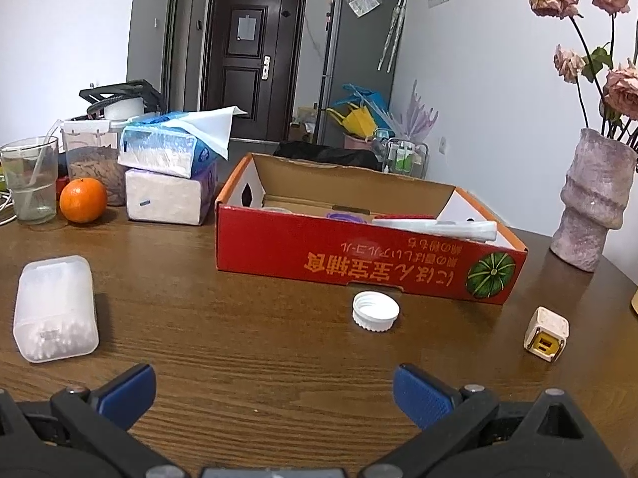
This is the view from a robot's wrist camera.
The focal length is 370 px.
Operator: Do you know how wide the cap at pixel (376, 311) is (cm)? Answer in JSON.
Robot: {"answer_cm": 4.0}
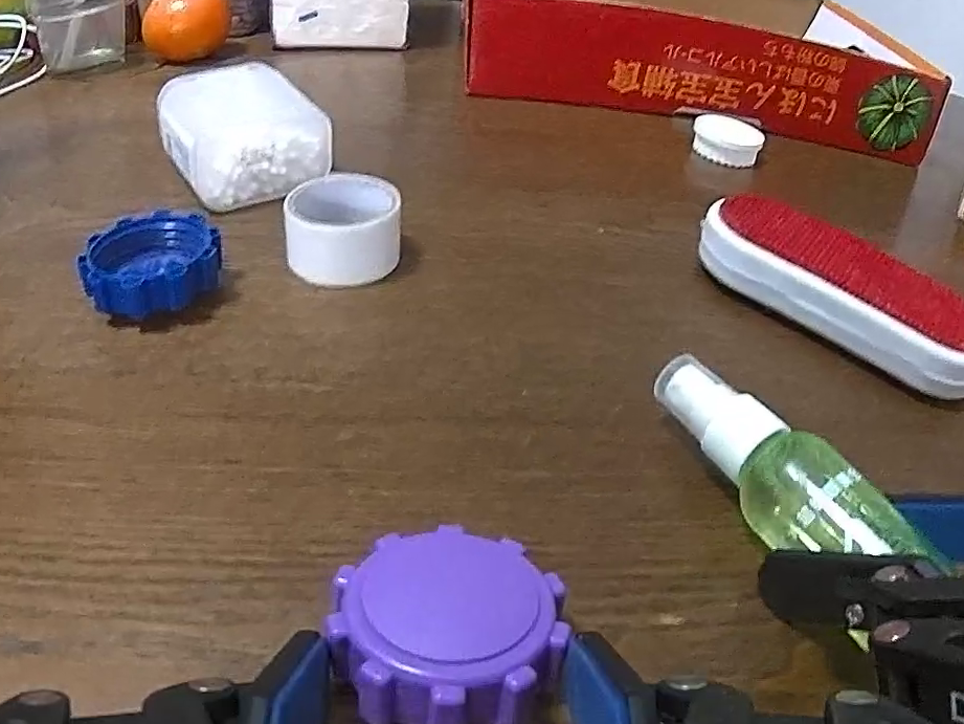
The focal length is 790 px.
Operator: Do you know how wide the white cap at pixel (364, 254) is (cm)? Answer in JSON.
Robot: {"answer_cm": 4.2}
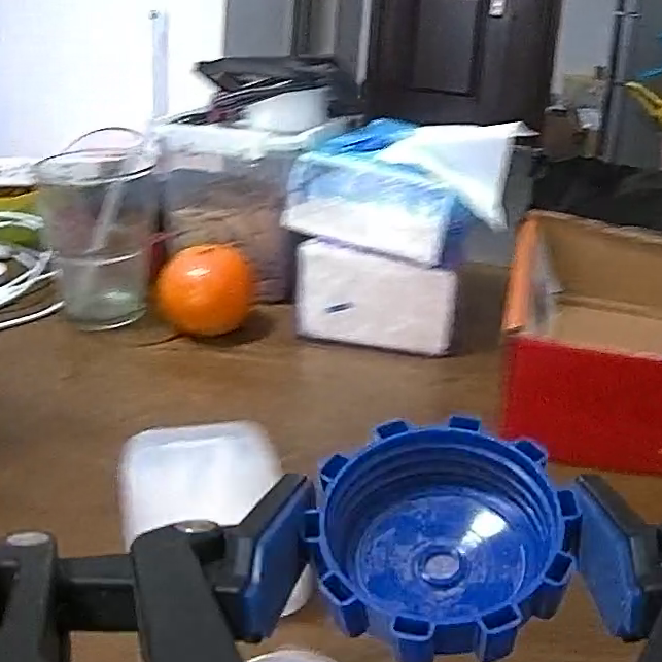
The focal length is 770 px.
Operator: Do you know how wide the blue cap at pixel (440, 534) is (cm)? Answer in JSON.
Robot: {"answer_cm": 4.8}
